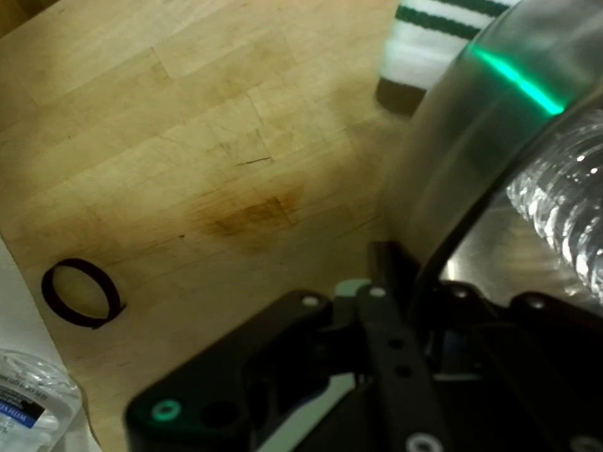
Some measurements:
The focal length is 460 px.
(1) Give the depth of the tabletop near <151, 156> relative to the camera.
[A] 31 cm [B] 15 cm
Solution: [A]
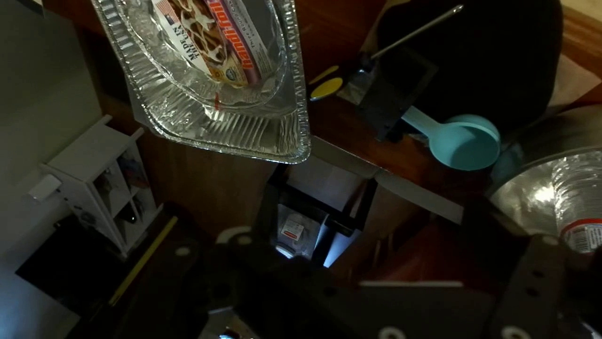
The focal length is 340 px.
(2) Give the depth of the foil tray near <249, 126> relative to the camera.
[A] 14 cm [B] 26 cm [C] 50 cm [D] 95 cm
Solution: [C]
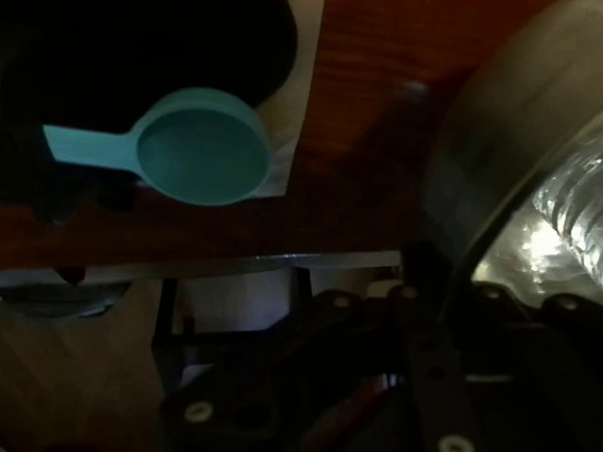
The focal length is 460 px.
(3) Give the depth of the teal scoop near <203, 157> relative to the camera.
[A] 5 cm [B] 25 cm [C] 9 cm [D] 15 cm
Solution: [B]
